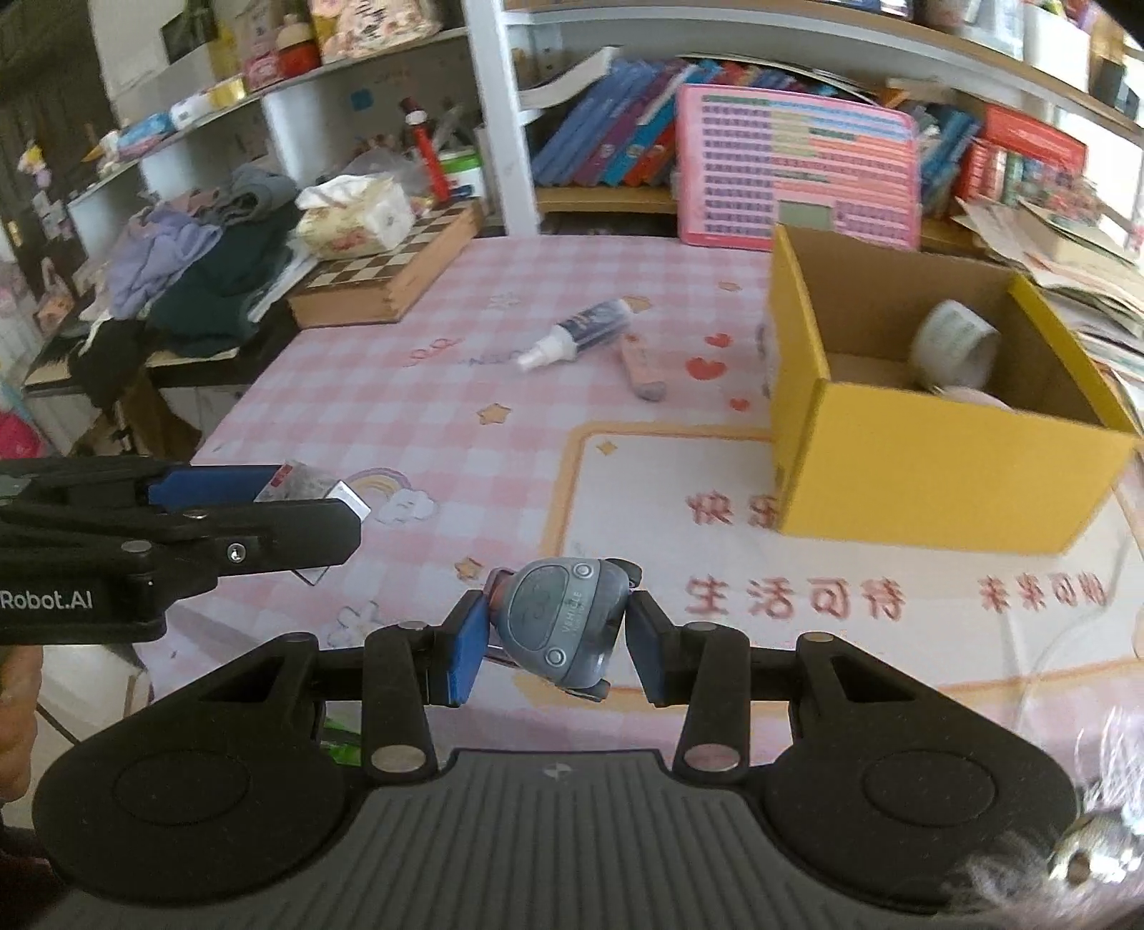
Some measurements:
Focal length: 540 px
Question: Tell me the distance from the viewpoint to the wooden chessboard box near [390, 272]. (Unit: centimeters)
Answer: 52.9 cm

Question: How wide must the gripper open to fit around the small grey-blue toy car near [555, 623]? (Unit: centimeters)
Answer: 3.7 cm

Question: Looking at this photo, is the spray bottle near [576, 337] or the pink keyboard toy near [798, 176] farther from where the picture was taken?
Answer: the pink keyboard toy

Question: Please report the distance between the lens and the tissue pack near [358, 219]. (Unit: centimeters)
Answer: 52.6 cm

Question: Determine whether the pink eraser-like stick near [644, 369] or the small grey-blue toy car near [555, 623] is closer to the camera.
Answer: the small grey-blue toy car

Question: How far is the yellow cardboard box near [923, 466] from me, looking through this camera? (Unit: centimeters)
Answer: 23.7 cm

